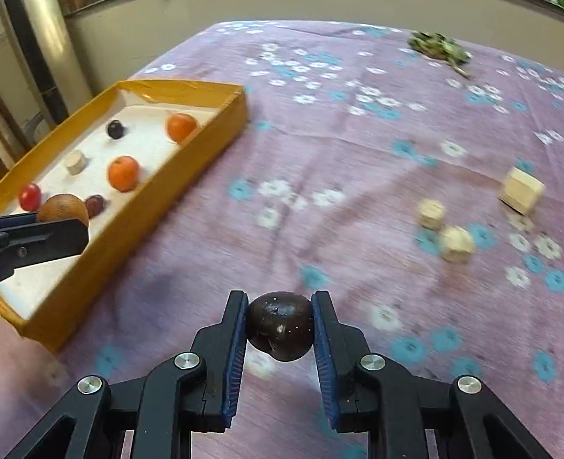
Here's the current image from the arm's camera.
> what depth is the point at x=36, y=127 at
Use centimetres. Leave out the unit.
163.9
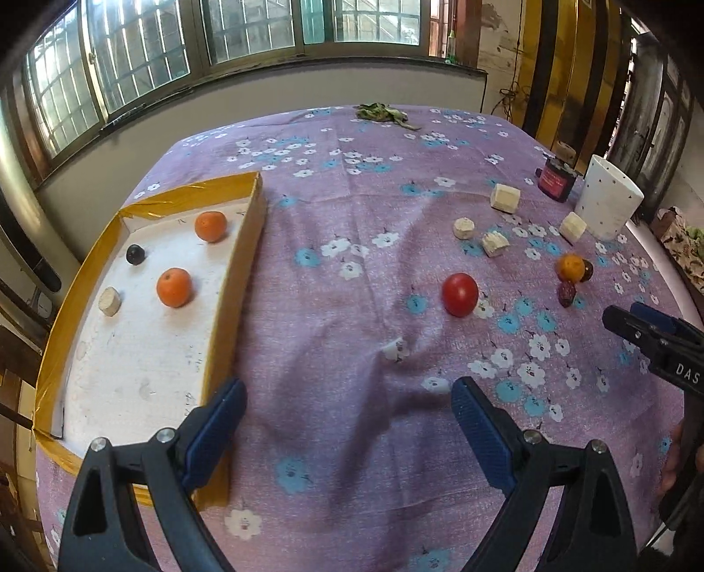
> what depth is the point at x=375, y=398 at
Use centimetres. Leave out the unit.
16.4
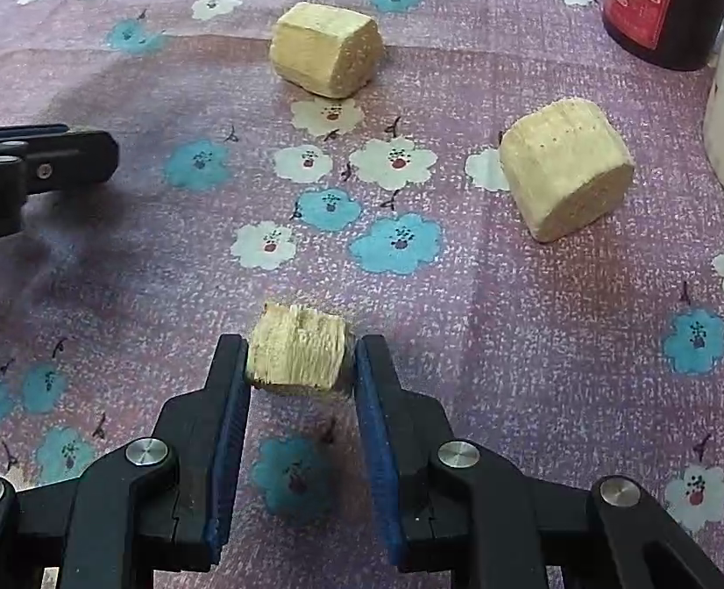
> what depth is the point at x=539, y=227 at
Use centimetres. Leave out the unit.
14.4
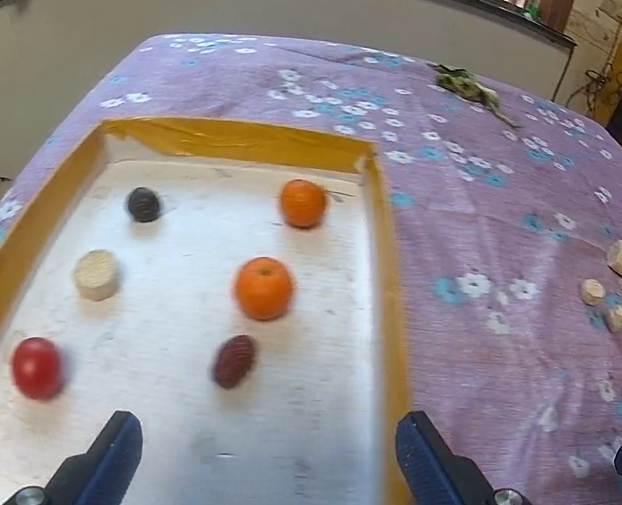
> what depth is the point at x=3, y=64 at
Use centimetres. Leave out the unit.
103.0
